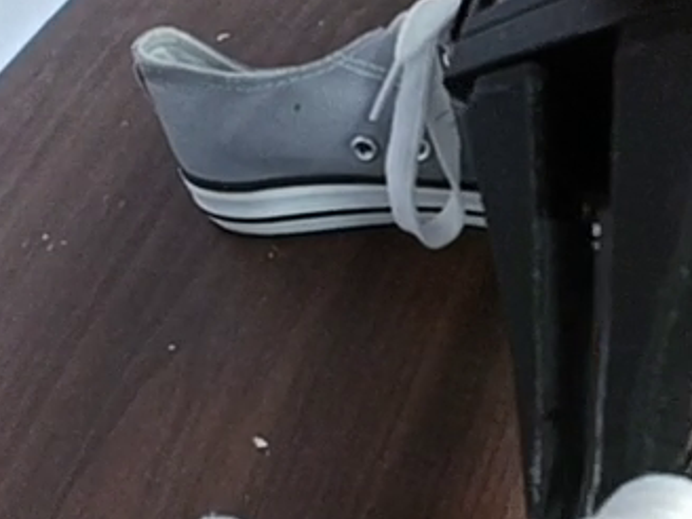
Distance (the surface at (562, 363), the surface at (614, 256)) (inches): 0.9
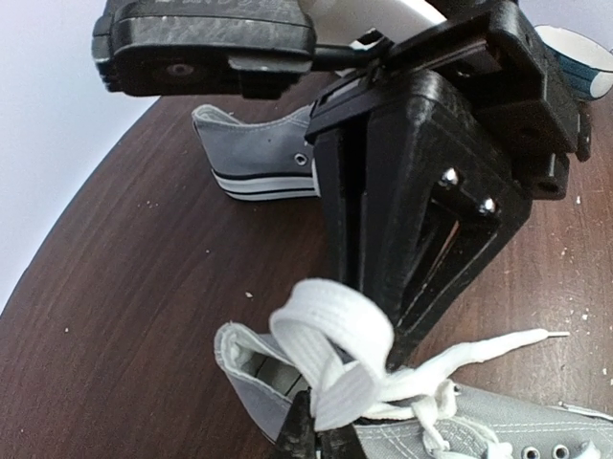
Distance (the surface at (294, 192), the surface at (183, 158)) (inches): 5.8
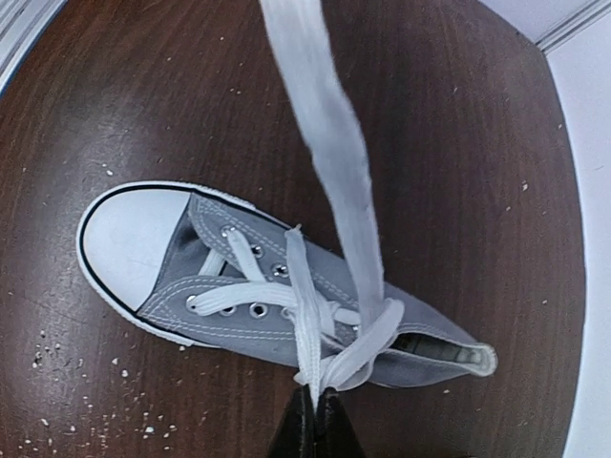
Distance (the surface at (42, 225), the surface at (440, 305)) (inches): 12.0
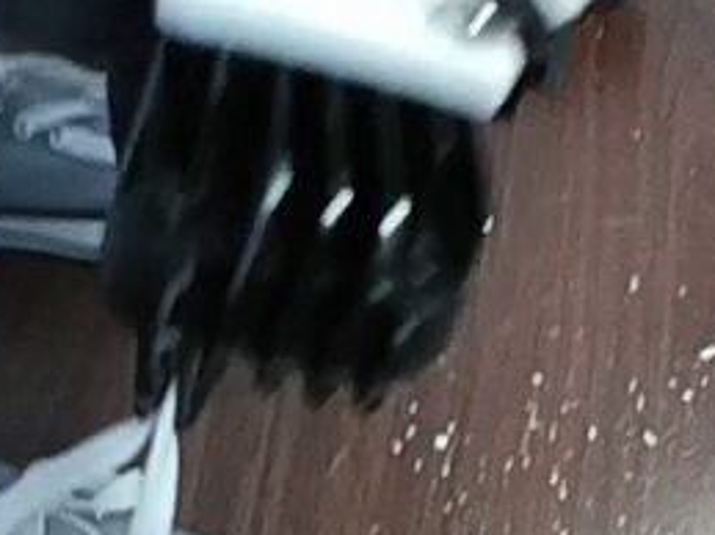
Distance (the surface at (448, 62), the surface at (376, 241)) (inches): 0.9
